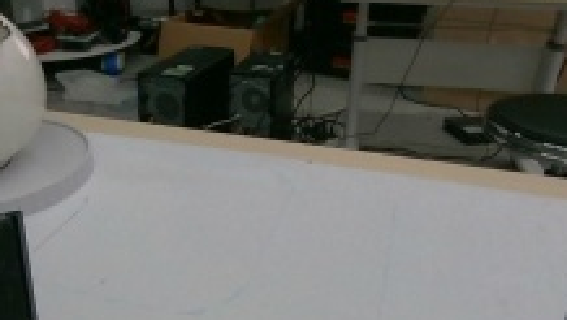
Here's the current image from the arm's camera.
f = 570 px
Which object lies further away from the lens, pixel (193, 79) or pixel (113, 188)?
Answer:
Pixel (193, 79).
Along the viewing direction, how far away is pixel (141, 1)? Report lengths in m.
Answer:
3.28 m.
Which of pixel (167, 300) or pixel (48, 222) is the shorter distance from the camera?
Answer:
Pixel (167, 300).
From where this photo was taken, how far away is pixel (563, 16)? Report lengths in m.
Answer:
1.66 m.
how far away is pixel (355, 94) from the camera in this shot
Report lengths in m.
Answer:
1.86 m.
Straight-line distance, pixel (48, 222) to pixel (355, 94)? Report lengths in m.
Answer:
1.58 m.
